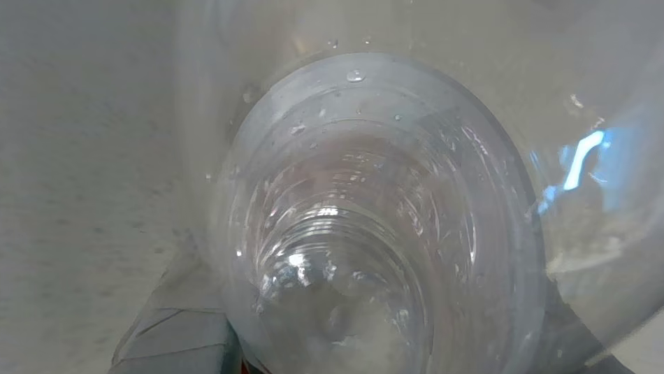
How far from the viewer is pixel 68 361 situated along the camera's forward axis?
6.57 inches

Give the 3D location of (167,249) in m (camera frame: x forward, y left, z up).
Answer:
(0.195, 0.073, -0.028)

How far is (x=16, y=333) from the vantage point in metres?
0.169

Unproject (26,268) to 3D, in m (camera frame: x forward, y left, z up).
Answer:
(0.183, 0.131, -0.035)

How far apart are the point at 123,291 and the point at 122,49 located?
141 mm

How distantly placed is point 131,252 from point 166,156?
2.05 inches

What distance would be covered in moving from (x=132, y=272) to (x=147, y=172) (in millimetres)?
51

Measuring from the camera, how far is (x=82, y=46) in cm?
24.8

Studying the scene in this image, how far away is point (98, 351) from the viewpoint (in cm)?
17.0

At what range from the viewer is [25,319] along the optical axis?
0.566 ft

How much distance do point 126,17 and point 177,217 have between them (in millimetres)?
137

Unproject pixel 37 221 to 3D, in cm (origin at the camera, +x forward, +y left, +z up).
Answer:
(19.4, 13.3, -1.6)

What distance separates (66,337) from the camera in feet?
0.562

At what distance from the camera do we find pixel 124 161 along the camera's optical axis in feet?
0.705

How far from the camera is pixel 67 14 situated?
0.258 meters

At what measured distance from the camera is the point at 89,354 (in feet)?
0.555

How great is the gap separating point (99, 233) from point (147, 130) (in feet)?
0.193

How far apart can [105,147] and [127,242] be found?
0.177ft
